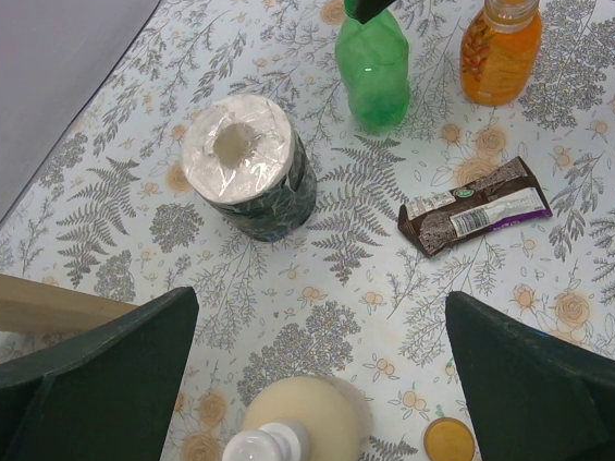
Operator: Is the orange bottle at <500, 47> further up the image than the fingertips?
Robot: yes
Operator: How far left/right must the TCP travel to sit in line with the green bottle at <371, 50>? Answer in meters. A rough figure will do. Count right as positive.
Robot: 0.04
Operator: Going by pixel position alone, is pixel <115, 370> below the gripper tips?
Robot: yes
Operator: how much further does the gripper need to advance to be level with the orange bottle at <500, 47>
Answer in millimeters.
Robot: 276
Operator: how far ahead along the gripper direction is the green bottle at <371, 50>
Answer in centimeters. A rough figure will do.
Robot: 25
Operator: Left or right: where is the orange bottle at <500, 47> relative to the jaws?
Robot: right
